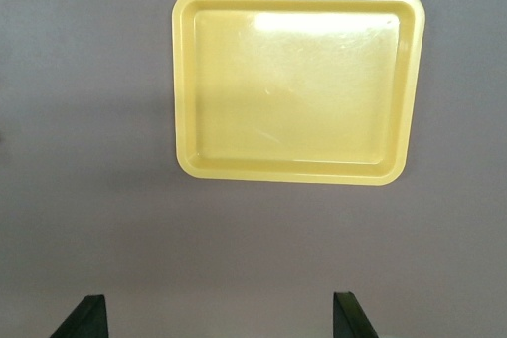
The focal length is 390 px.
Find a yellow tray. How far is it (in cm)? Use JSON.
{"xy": [183, 88], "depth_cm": 54.6}
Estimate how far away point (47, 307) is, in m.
0.705
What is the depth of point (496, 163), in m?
0.564
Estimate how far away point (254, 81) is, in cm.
56.1
